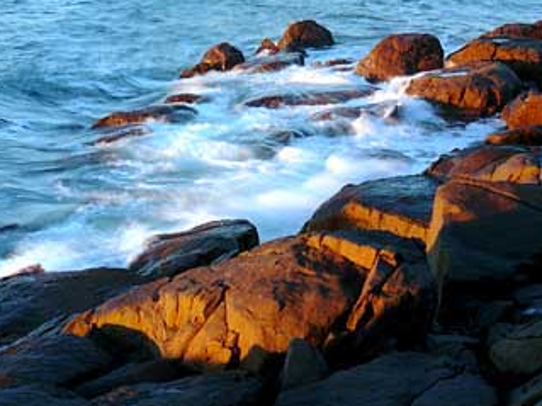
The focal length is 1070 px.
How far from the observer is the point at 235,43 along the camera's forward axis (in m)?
30.2

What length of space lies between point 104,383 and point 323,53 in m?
20.8

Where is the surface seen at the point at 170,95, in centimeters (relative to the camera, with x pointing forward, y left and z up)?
(2376, 223, 238)

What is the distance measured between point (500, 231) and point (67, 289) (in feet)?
15.9

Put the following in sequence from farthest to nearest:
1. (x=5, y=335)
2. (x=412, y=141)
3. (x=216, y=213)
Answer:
(x=412, y=141), (x=216, y=213), (x=5, y=335)

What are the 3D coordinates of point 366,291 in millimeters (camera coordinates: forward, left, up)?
(8407, -747, -694)

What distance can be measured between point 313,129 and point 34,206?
19.6ft

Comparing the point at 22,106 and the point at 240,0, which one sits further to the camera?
the point at 240,0

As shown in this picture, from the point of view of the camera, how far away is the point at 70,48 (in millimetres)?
29583

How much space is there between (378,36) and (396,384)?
77.6ft

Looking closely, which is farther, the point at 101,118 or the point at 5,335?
the point at 101,118

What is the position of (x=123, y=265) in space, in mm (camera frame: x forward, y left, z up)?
(13463, 1863, -792)

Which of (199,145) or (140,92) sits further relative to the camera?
(140,92)

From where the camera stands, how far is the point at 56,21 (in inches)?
1296

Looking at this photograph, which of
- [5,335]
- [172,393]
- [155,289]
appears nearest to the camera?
[172,393]

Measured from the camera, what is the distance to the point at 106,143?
20.0 m

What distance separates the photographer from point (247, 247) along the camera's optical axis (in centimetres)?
1247

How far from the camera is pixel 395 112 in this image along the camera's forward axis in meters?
20.7

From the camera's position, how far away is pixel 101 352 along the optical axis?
8710mm

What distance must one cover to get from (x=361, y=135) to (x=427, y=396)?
13.0 metres

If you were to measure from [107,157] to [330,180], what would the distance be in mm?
4237

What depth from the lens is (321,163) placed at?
1833 centimetres

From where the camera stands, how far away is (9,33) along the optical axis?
30.8 metres
